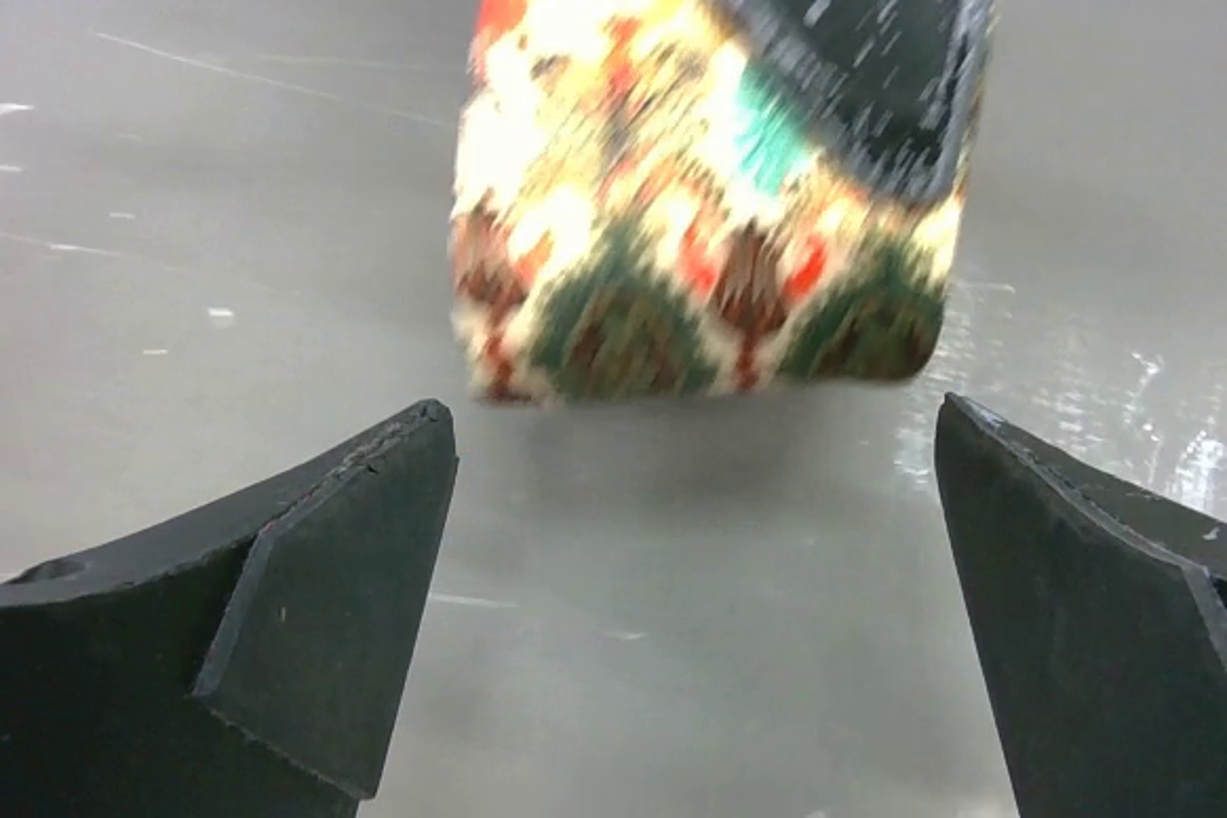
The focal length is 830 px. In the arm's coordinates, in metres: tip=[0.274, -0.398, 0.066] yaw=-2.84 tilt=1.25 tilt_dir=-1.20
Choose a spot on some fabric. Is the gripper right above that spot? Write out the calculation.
Fabric: at (658, 237)
Going straight down, the gripper lands at: (690, 419)
Error right in the picture ≈ 0.006 m, after correcting for the viewing angle (in raw pixels, the point is left of the landing spot)
Error up in the picture ≈ 0.013 m
Picture right, in the arm's axes = (cos(yaw), sin(yaw)) = (cos(-2.84), sin(-2.84)) = (-0.955, -0.297)
Picture up, in the arm's axes = (-sin(yaw), cos(yaw)) = (0.297, -0.955)
Move = error right · picture right + error up · picture up = 0.006 · (-0.955, -0.297) + 0.013 · (0.297, -0.955) = (-0.002, -0.014) m
Goal = tip + move = (0.274, -0.398) + (-0.002, -0.014) = (0.272, -0.412) m
Length of the move = √((-0.002)² + (-0.014)²) = 0.014 m
Lined up (within 0.02 m)? 0.014 < 0.02, so yes
